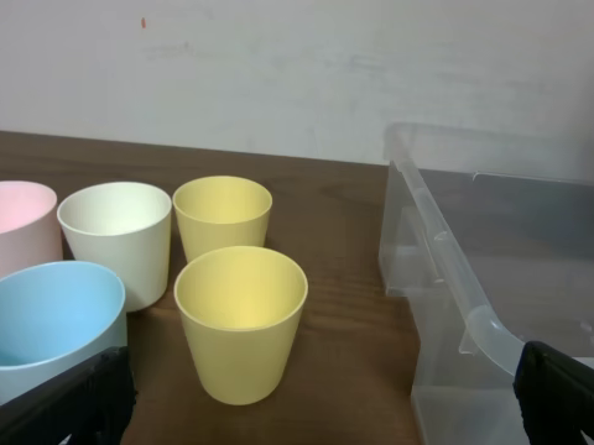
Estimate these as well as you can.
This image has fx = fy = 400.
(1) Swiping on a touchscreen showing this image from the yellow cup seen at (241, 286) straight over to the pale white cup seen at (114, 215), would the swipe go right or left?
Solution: left
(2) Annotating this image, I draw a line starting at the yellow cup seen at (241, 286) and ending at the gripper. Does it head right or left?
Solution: right
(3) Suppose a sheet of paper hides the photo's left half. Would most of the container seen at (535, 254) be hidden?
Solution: no
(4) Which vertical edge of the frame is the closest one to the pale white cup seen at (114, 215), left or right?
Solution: left
